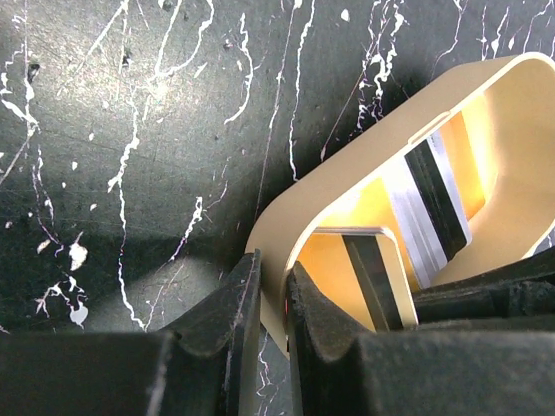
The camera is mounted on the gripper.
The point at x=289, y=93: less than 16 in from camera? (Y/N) Y
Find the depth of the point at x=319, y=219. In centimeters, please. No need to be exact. Its depth is about 14 cm.
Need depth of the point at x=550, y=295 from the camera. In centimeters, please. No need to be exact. Looks like 14 cm.
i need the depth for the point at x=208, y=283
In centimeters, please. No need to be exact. The point at x=208, y=283 sits about 17 cm away.
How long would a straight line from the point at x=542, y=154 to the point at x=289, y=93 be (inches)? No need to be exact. 6 in
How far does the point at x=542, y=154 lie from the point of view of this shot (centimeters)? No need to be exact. About 21 cm.
